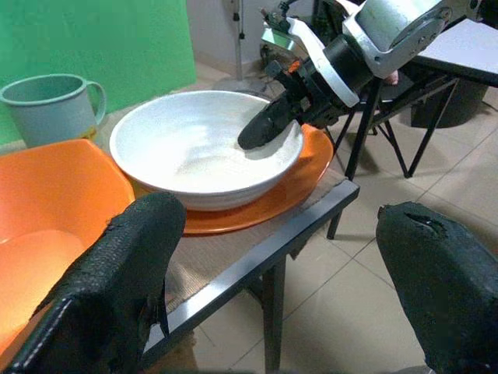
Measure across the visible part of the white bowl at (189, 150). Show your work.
Physical span: about 16.2 cm
Edges: (110, 150), (300, 150)
Span in pixels = 300 - 110 = 190 px
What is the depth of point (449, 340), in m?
0.069
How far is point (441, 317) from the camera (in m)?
0.071
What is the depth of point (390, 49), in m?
0.240
